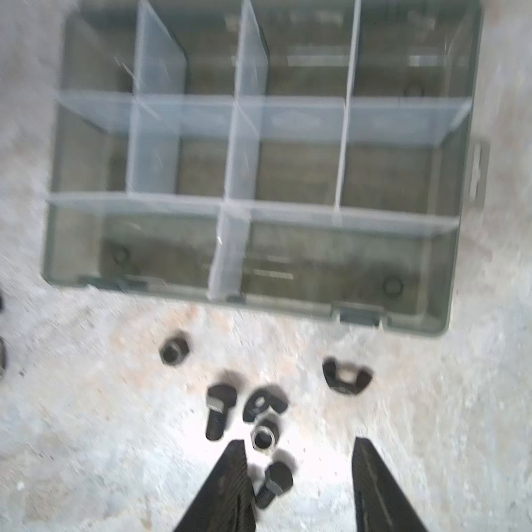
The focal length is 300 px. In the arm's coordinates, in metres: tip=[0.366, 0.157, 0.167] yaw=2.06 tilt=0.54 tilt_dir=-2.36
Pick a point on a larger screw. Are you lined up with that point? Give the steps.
Larger screw: at (222, 392)
Spot straight below the gripper: (328, 362)
Error right in the picture ≈ -0.085 m
Error up in the picture ≈ -0.024 m
Picture right, in the arm's axes = (cos(yaw), sin(yaw)) = (cos(2.06), sin(2.06)) = (-0.470, 0.883)
Picture up, in the arm's axes = (-sin(yaw), cos(yaw)) = (-0.883, -0.470)
Move = error right × picture right + error up × picture up = -0.085 × (-0.470, 0.883) + (-0.024) × (-0.883, -0.470) = (0.061, -0.064) m
Target = tip + move = (0.366, 0.157) + (0.061, -0.064) = (0.427, 0.093) m
Length of the move = √(0.061² + (-0.064)²) = 0.088 m
Lined up (within 0.02 m)? 0.088 ≥ 0.02, so no
